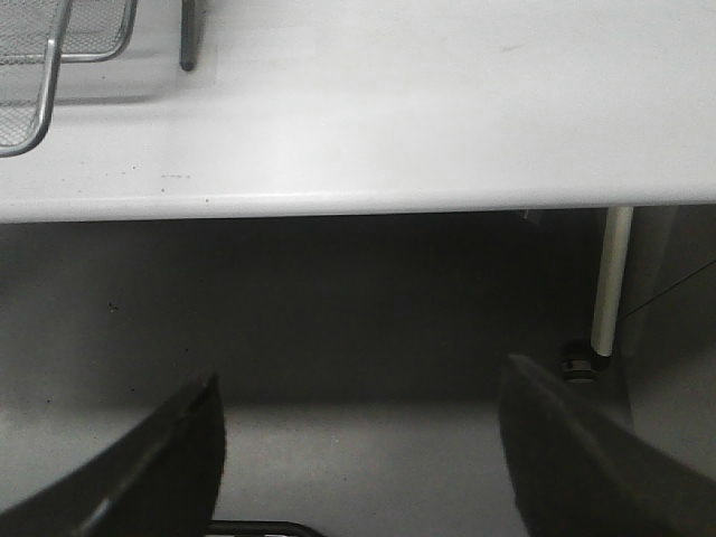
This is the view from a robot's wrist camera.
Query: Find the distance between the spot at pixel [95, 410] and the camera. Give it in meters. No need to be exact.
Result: 1.06 m
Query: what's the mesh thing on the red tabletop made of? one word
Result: Metal, though the tabletop is white.
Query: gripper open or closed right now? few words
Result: Open, fingers spread apart
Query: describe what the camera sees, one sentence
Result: A white tabletop with part of a wire mesh rack or basket at its upper left, a grey floor below, and two blurry dark gripper fingers in the foreground.
